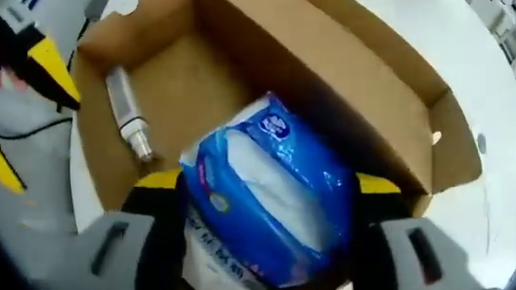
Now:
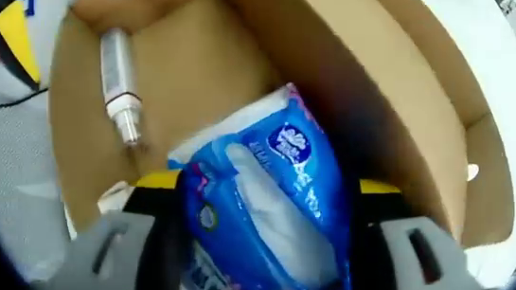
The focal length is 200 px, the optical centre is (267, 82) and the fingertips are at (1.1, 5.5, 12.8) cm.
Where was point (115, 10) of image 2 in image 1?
[116, 50]
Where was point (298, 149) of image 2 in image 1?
[281, 128]
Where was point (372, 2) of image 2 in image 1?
[330, 21]
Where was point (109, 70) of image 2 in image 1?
[118, 100]
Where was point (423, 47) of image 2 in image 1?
[379, 51]
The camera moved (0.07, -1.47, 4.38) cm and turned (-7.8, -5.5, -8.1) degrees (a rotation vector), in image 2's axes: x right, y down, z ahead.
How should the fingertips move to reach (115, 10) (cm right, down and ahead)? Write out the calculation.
Same point in image 1: (116, 50)
Lens distortion: too large to triangulate
Estimated depth ~ 14.2 cm
Right of the camera ~ -14.7 cm
Down from the camera ~ -6.9 cm
Offset = (right, down, depth) - fingertips = (-14.7, -6.9, 14.2) - (1.1, 5.5, 12.8) = (-15.8, -12.4, 1.4) cm
Would the fingertips close on that exact spot? no
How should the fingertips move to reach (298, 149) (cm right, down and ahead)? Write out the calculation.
Same point in image 1: (281, 128)
Lens distortion: small
With the camera's turn undone = (281, 128) rotated by (7.8, 5.5, 8.1) degrees = (295, 103)
Disparity in y = 103 - 149 = -46 px
Pixels from centre = 103 - 82 = 21 px
Depth = (focal length * move down - pixels from centre * move ahead) / disparity = (200 * (-1.47) - 21 * 4.38) / (-46) = (-294 - 91.98) / (-46) = -385.98 / (-46) = 8.4 cm
Right of the camera ~ 1.4 cm
Down from the camera ~ 3.0 cm
Offset = (right, down, depth) - fingertips = (1.4, 3.0, 8.4) - (1.1, 5.5, 12.8) = (0.3, -2.5, -4.4) cm
Would the fingertips close on that exact spot? no
